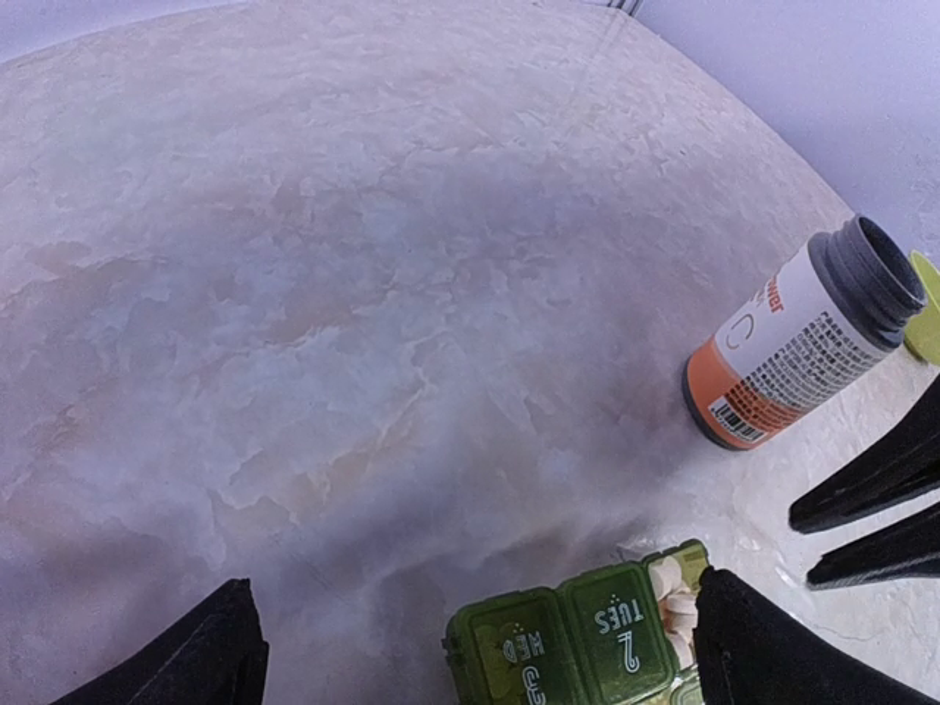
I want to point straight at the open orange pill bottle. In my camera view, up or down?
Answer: up
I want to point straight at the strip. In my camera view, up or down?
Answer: down
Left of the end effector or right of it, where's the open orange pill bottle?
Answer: right
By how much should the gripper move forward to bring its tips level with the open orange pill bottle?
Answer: ~7.9 cm
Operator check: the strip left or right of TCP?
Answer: right
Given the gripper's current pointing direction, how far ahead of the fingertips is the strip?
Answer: ~1.0 cm
